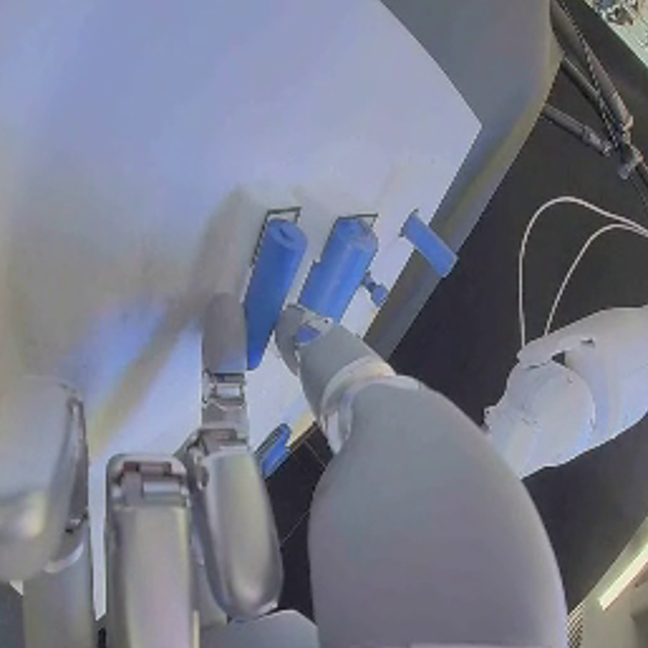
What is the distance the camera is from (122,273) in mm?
87

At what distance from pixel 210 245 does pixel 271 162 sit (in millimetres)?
31

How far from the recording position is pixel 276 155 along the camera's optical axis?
0.373 ft

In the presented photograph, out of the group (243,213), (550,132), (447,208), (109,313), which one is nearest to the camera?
(109,313)

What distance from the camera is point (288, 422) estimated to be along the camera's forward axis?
361 mm

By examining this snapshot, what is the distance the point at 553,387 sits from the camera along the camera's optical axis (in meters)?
0.297

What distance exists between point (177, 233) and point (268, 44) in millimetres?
51

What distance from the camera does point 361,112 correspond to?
0.454 ft

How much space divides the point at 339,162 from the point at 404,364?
2.516 feet

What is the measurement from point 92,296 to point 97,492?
0.095 m

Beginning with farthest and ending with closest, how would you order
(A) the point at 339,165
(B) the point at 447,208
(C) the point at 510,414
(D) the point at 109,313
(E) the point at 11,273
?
1. (B) the point at 447,208
2. (C) the point at 510,414
3. (A) the point at 339,165
4. (D) the point at 109,313
5. (E) the point at 11,273

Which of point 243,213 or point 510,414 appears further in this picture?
point 510,414

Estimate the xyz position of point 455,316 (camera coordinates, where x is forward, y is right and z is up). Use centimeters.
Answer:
(77.8, 30.5, 2.2)

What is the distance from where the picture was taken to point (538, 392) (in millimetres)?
302

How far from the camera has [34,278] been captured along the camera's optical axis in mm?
63

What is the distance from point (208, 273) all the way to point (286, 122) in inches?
1.97

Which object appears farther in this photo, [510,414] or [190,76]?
[510,414]

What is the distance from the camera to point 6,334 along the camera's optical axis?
61 millimetres

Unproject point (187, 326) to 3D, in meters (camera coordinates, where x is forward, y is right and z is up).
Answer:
(0.126, -0.052, 0.000)

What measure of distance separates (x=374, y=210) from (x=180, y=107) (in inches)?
5.68

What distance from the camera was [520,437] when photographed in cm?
29.8

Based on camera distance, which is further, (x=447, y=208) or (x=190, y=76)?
(x=447, y=208)

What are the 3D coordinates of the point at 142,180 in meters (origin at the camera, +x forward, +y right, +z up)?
(0.077, -0.044, 0.031)
